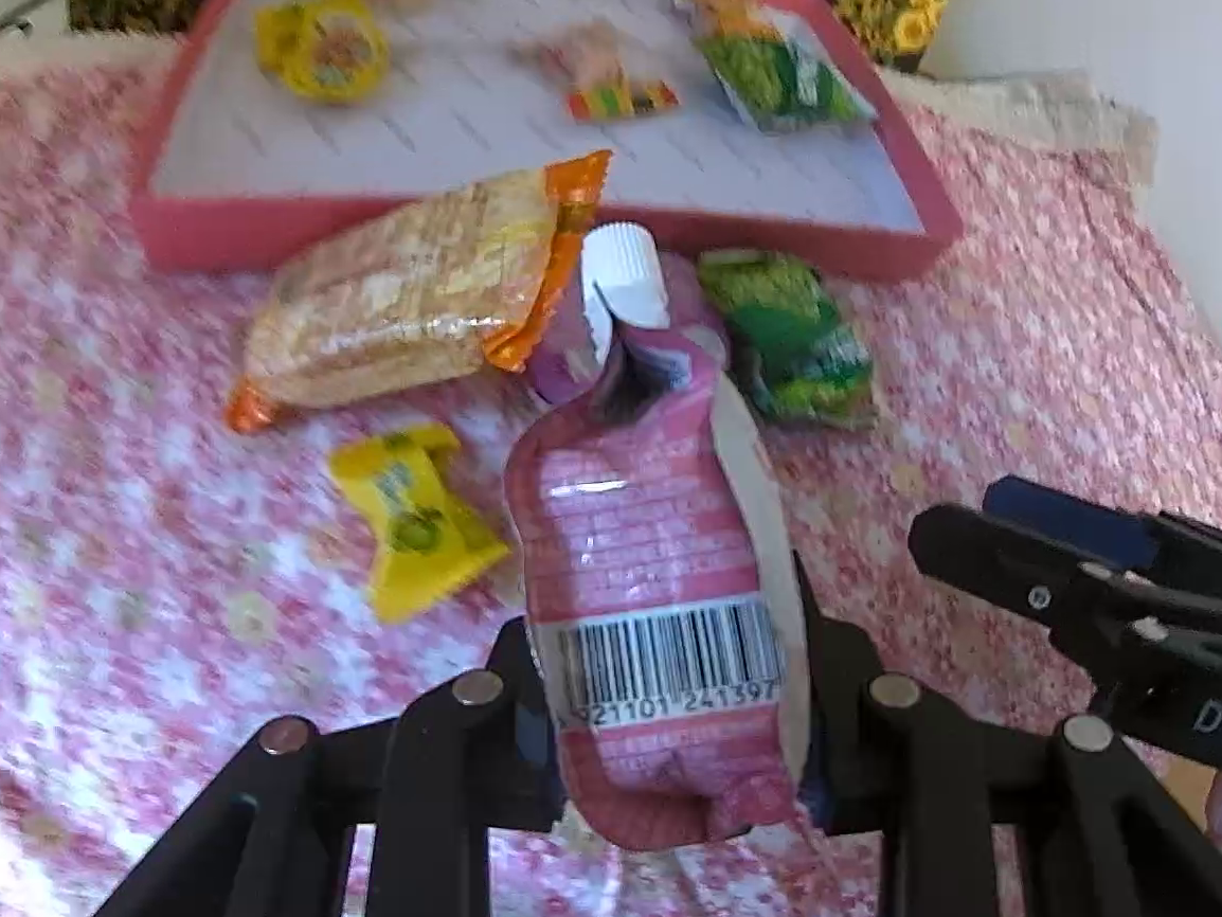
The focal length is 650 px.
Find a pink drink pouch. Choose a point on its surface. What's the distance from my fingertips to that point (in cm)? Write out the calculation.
Where the fingertips would meet: pixel (675, 566), depth ≈ 13.1 cm
Pink drink pouch: pixel (646, 523), depth ≈ 7.7 cm
Ahead = object depth − fingertip depth = 7.7 − 13.1 = -5.4 cm
Right of the fingertips ≈ -0.3 cm
Down from the fingertips ≈ -2.0 cm
Total distance = √(ahead² + right² + down²) = √((-5.4)² + (-0.3)² + (-2.0)²) = 5.8 cm
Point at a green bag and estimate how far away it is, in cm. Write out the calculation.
Location: (795, 337)
Edges: (759, 252), (827, 427)
Size in the image = √((827 − 759)² + (427 − 252)²) = 188 px
True size ≈ 5.2 cm
Distance from the camera = focal length × true size ÷ size in the image = 650 × 5.2 ÷ 188 = 18.0 cm
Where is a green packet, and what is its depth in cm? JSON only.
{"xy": [778, 73], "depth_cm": 23.3}
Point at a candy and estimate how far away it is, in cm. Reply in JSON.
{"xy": [615, 84], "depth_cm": 21.9}
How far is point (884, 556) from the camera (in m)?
0.180
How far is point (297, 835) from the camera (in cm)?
4.9
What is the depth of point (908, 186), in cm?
25.2
